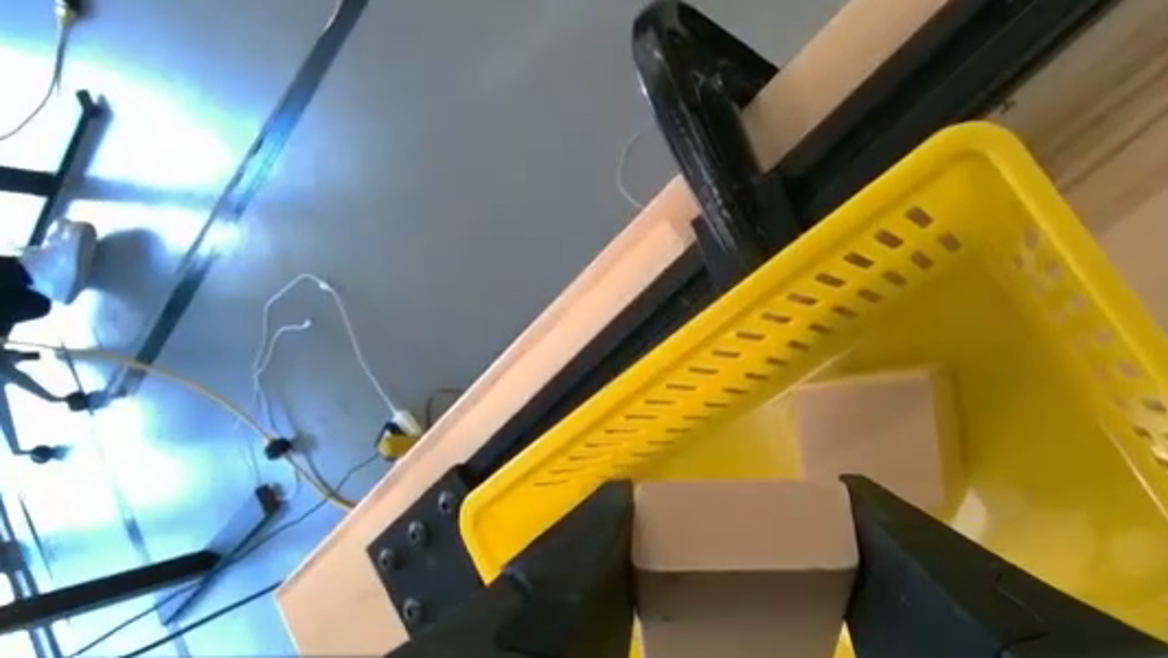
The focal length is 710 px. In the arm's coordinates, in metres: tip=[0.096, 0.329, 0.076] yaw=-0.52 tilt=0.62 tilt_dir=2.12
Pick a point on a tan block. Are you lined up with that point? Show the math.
Tan block: pixel (737, 606)
Going straight down, the gripper lands at: (736, 516)
Error right in the image ~ 0.006 m
Error up in the image ~ -0.009 m
Image right, in the arm's axes = (cos(yaw), sin(yaw)) = (cos(-0.52), sin(-0.52)) = (0.868, -0.497)
Image up, in the arm's axes = (-sin(yaw), cos(yaw)) = (0.497, 0.868)
Move = error right * image right + error up * image up = 0.006 * (0.868, -0.497) + (-0.009) * (0.497, 0.868) = (0.001, -0.011) m
Goal = tip + move = (0.096, 0.329) + (0.001, -0.011) = (0.097, 0.318) m
Length of the move = sqrt(0.001**2 + (-0.011)**2) = 0.011 m
Lined up (within 0.02 m)? 0.011 < 0.02, so yes
